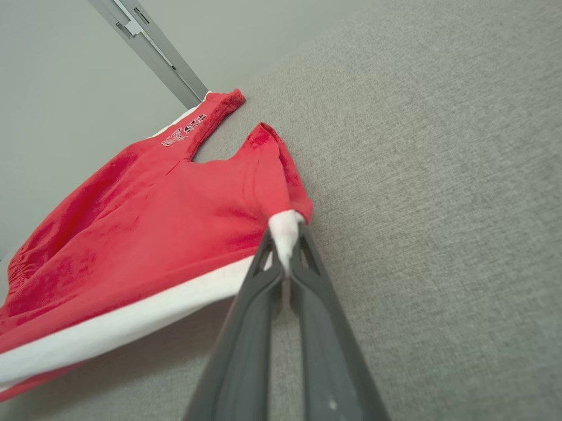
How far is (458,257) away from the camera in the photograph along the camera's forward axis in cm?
11.5

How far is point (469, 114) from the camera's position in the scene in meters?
0.149

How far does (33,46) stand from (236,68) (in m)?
0.436

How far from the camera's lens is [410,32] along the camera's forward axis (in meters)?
0.224

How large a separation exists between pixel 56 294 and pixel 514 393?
11.55 inches

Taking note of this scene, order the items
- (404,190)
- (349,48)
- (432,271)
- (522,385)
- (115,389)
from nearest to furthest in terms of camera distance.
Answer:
(522,385) → (432,271) → (404,190) → (115,389) → (349,48)

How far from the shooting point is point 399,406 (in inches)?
3.93

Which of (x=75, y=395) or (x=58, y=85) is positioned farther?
(x=58, y=85)

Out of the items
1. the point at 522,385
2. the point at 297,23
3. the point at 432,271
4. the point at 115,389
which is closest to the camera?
the point at 522,385

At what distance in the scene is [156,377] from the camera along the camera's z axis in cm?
15.8

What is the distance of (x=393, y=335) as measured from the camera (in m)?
0.112

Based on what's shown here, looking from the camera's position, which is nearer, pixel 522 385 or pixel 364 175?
pixel 522 385

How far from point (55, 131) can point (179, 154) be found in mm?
661

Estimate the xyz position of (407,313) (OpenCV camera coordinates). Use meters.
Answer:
(0.049, 0.040, 0.113)

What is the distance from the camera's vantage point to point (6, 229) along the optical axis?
3.053ft

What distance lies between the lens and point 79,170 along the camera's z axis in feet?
2.660

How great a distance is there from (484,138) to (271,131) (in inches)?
5.12

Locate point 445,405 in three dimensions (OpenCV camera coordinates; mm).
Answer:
(54, 64, 94)

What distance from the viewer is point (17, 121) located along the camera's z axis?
27.23 inches

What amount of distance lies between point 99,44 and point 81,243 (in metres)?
0.567

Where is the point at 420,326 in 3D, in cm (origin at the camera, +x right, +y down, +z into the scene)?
(5.2, 4.4, 10.9)

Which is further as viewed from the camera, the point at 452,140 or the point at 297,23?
the point at 297,23

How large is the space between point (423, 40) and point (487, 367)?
211mm
